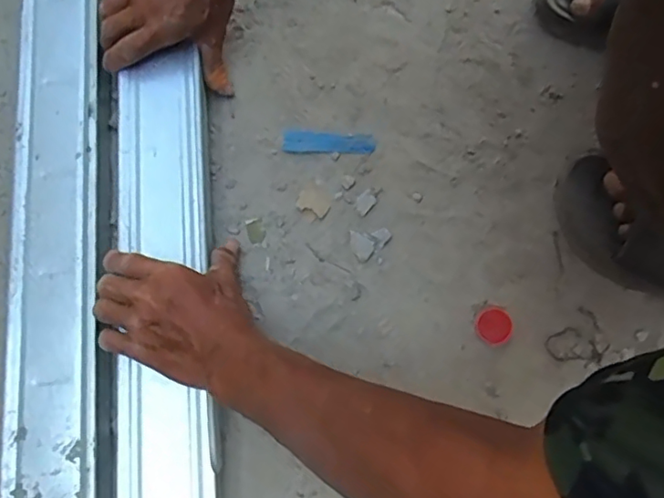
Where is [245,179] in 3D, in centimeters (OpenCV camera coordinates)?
(-8.2, -6.7, 54.7)

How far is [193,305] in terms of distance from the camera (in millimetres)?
425

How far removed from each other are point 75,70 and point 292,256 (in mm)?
270

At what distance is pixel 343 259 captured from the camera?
52.0 cm

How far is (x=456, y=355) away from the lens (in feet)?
1.65

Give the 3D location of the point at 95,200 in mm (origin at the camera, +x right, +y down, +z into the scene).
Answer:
(-209, -43, 504)

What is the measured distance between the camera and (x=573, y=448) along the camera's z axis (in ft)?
0.72

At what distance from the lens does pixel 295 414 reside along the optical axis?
0.34 meters

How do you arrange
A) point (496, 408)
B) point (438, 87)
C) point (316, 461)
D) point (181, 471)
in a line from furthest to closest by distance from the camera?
point (438, 87) → point (496, 408) → point (181, 471) → point (316, 461)

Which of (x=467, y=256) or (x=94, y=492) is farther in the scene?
(x=467, y=256)

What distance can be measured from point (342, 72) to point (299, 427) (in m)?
0.38

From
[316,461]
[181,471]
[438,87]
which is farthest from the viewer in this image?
[438,87]

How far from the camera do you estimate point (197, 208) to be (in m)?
0.50

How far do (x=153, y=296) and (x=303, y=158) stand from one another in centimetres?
20.5

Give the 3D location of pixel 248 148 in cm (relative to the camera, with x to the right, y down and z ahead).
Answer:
(-8.2, -9.8, 55.9)

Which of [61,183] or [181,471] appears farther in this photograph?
[61,183]

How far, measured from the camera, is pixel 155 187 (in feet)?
1.63

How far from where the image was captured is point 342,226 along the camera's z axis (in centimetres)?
52.9

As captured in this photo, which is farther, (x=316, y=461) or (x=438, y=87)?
(x=438, y=87)

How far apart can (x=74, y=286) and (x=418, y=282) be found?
296 mm

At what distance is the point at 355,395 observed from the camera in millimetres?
326

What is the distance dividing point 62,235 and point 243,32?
0.28m

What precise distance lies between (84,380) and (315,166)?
275 mm
